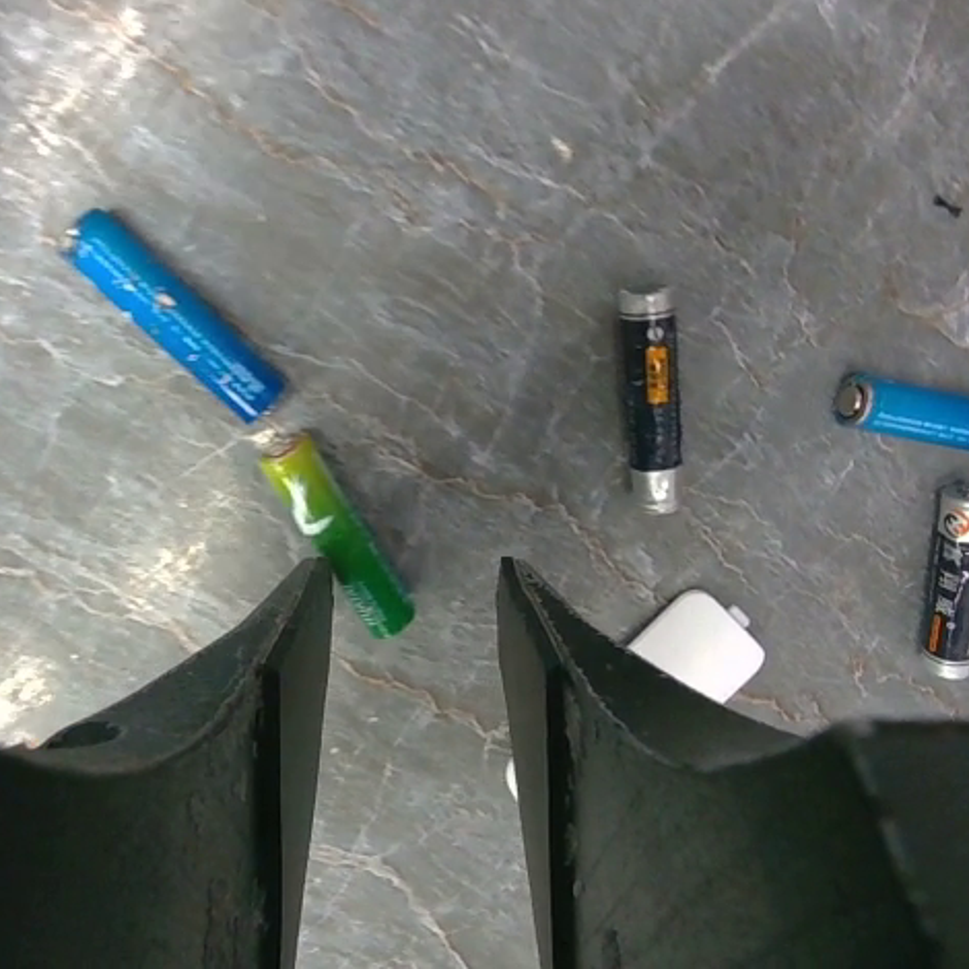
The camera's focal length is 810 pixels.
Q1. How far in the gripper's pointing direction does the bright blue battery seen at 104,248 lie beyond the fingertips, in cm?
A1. The bright blue battery seen at 104,248 is 2.9 centimetres ahead.

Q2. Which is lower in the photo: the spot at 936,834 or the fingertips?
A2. In the photo, the spot at 936,834 appears lower than the fingertips.

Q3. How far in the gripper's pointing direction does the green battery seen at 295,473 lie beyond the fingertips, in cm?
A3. The green battery seen at 295,473 is 1.3 centimetres ahead.

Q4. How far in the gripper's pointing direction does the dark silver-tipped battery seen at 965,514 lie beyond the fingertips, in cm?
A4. The dark silver-tipped battery seen at 965,514 is 1.3 centimetres ahead.

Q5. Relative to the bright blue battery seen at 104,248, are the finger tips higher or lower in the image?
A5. The finger tips are lower in the image.

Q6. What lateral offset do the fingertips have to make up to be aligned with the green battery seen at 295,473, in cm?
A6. Around 2.1 centimetres to the left.

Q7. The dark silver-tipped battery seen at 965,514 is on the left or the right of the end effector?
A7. Looks like right.

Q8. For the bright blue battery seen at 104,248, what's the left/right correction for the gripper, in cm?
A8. Around 4.8 centimetres to the left.

